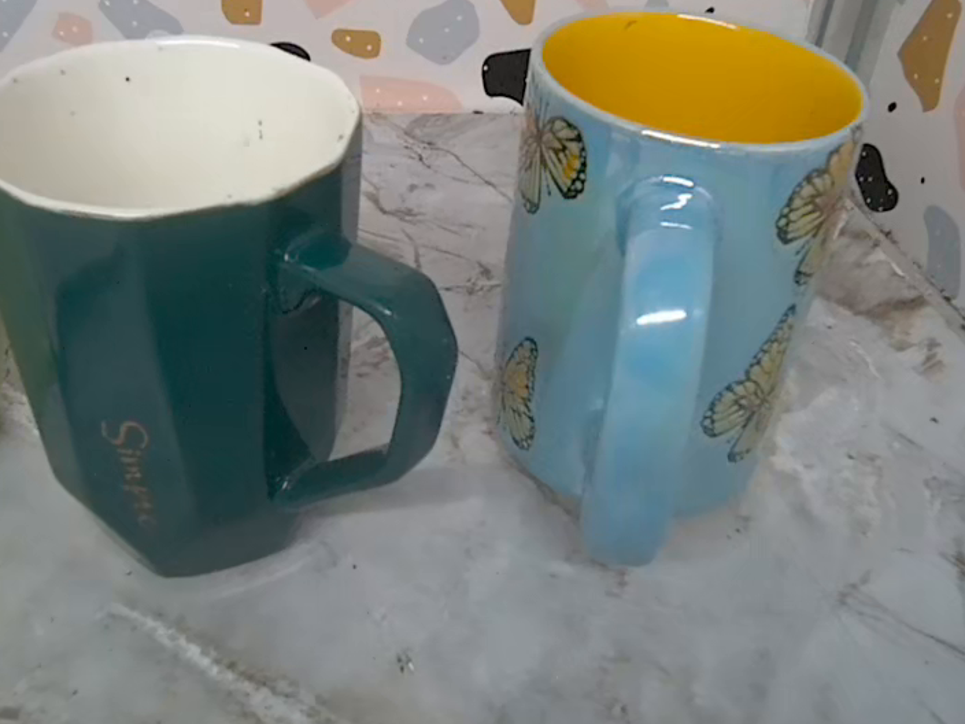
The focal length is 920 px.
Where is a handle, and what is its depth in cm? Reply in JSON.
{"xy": [669, 217], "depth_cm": 19.9}
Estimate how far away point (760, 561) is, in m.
0.261
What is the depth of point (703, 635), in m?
0.240
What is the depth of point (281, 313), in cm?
19.4
